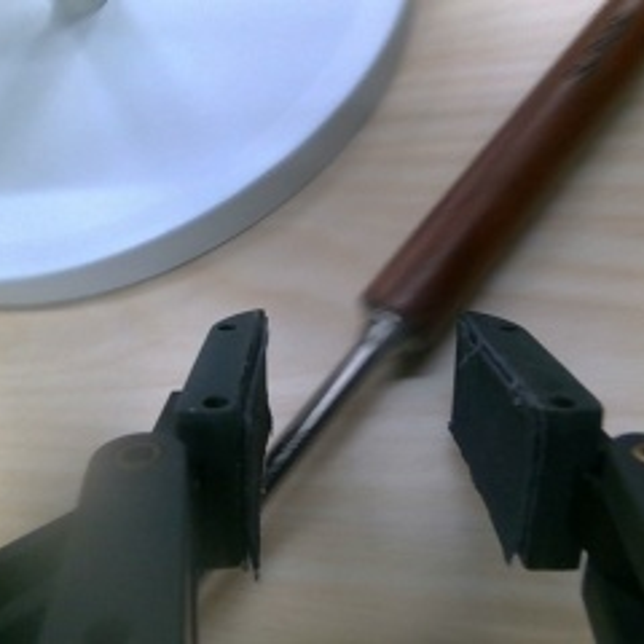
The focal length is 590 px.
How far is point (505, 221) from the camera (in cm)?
12.2
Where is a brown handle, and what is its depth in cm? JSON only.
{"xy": [422, 285], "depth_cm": 11.7}
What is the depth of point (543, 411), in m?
0.068
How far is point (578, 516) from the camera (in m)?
0.072
